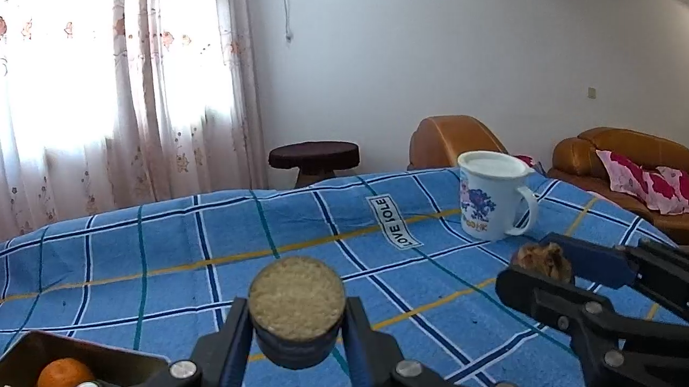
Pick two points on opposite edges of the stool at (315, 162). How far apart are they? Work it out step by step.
Physical size ≈ 52.1 cm
Opposite edges: (280, 168), (359, 155)
Size in the image = √((359 − 280)² + (168 − 155)²) = 80 px
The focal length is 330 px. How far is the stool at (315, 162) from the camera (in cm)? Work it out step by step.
Distance from the camera = focal length × physical size ÷ size in the image = 330 × 52.1 ÷ 80 = 214.9 cm
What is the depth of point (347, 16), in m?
2.10
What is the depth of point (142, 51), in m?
1.25
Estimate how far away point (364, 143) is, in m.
2.43
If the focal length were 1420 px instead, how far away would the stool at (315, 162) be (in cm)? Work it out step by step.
Distance from the camera = focal length × physical size ÷ size in the image = 1420 × 52.1 ÷ 80 = 924.8 cm
